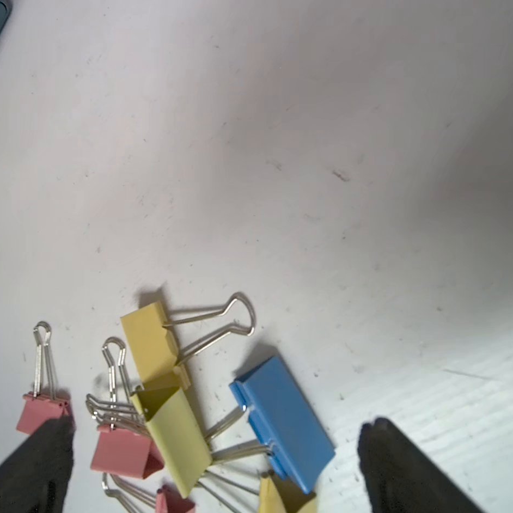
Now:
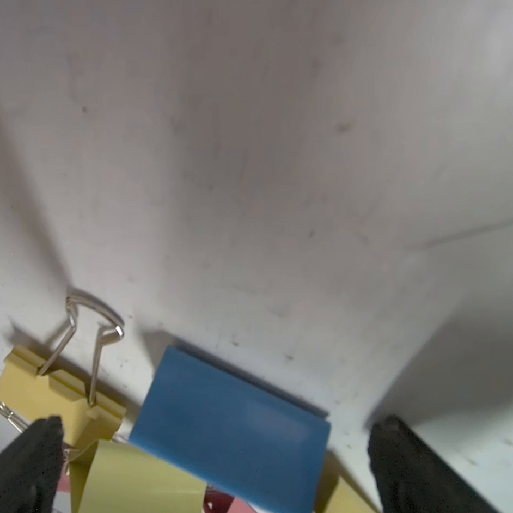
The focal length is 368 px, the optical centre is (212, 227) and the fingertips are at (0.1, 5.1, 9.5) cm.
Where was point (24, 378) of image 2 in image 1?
[155, 322]
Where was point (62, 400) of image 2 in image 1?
[166, 349]
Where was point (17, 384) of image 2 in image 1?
[146, 323]
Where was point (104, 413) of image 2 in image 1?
[182, 375]
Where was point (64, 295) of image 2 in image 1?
[232, 293]
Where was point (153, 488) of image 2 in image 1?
[187, 444]
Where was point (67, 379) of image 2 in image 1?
[172, 340]
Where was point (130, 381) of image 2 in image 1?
[209, 368]
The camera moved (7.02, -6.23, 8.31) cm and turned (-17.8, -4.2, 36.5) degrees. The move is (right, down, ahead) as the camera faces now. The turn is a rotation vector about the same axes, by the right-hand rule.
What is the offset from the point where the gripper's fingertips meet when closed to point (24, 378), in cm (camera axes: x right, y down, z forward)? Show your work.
In image 1: (155, 322)
Lens distortion: small
Without the rotation = (155, 322) rotated by (17.8, 4.2, -36.5) degrees = (213, 219)
Parallax in x = 213 - 24 = 189 px
Pixels from centre = 213 - 212 = 1 px
Depth = (focal length * move right - pixels from centre * move ahead) / parallax = (368 * 7.02 - 1 * 8.31) / 189 = (2583.36 - 8.31) / 189 = 2575.05 / 189 = 13.6 cm
Right of the camera: about -7.0 cm
Down from the camera: about 5.2 cm
From the fingertips = (right, down, depth) - fingertips = (-7.0, 5.2, 13.6) - (0.1, 5.1, 9.5) = (-7.1, 0.1, 4.1) cm
Between the fingers? no
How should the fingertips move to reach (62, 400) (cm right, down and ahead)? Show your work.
In image 1: (166, 349)
Lens distortion: small
Without the rotation = (166, 349) rotated by (17.8, 4.2, -36.5) degrees = (236, 233)
Parallax in x = 236 - 62 = 174 px
Pixels from centre = 236 - 212 = 24 px
Depth = (focal length * move right - pixels from centre * move ahead) / parallax = (368 * 7.02 - 24 * 8.31) / 174 = (2583.36 - 199.44) / 174 = 2383.92 / 174 = 13.7 cm
Right of the camera: about -5.6 cm
Down from the camera: about 6.0 cm
From the fingertips = (right, down, depth) - fingertips = (-5.6, 6.0, 13.7) - (0.1, 5.1, 9.5) = (-5.7, 0.9, 4.2) cm
Between the fingers? no
